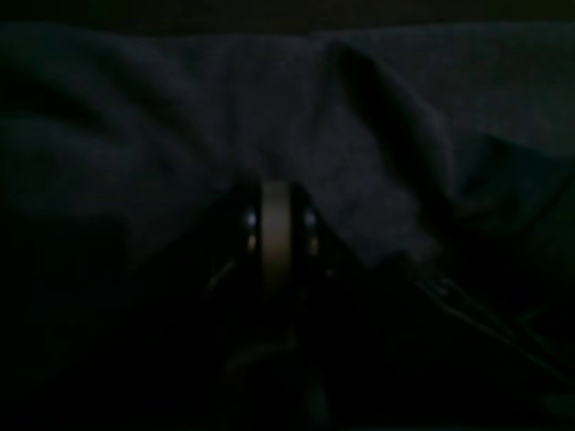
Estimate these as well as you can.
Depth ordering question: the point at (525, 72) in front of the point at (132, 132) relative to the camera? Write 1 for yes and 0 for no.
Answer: 0
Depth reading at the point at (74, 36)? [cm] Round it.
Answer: 10
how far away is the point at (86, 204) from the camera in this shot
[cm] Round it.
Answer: 11
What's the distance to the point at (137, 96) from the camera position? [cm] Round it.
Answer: 11
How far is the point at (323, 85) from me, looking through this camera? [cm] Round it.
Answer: 13
